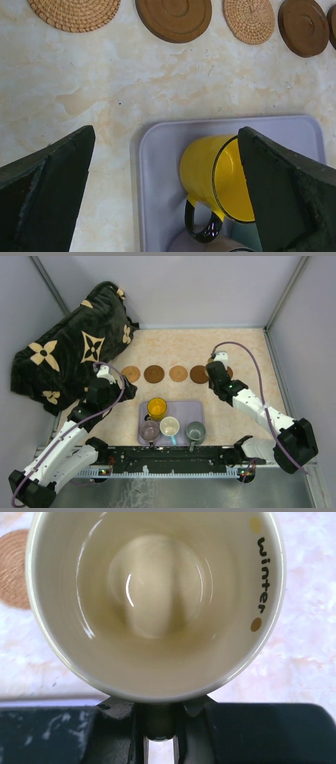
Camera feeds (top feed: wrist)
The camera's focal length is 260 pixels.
How far must the end effector move forward until its tips are level with the small woven coaster @ (x=248, y=13) (inches)? Round it.
11 in
Sideways, where's the small woven coaster @ (x=248, y=13) compared to the fingertips (inches)? Round it.
right 5 in
How far ahead along the tool axis is the dark coaster @ (x=174, y=2) from the TCP (inches)? Round it.
10 in
